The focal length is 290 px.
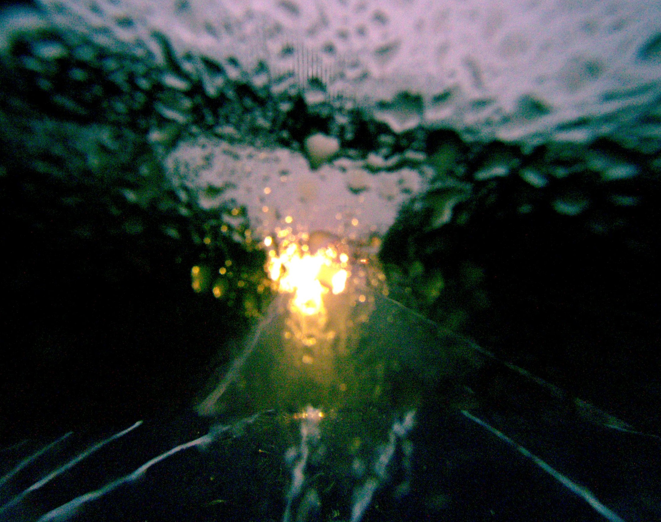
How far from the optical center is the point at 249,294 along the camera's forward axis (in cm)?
1318

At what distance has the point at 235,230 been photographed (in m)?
25.1

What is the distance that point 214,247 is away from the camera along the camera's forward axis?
23292mm

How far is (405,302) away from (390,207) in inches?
1387

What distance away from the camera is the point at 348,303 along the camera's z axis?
32.9ft

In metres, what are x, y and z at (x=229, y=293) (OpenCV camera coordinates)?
(-4.45, 1.45, 12.63)

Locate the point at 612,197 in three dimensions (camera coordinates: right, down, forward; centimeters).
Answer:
(1607, -361, 1776)

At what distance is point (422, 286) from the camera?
1429 centimetres

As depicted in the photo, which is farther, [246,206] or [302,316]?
[246,206]

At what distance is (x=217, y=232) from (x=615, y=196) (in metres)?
26.9

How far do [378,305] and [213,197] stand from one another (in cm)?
5805

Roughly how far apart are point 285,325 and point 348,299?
12.8 feet

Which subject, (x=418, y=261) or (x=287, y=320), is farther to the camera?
(x=418, y=261)

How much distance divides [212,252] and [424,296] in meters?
16.5

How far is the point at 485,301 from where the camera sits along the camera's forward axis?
31.6 feet

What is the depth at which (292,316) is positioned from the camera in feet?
27.4

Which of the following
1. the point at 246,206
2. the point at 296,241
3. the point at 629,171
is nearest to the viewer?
the point at 296,241

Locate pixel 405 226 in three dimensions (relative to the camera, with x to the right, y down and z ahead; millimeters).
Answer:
(11016, -5086, 44030)

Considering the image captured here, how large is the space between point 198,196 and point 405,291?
44.6 m

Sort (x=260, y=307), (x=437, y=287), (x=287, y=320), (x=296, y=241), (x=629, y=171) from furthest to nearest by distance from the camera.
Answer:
(x=629, y=171)
(x=437, y=287)
(x=260, y=307)
(x=287, y=320)
(x=296, y=241)

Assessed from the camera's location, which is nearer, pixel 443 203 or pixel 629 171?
pixel 629 171

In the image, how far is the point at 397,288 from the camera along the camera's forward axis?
45.8 feet

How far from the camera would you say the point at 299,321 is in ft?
25.0
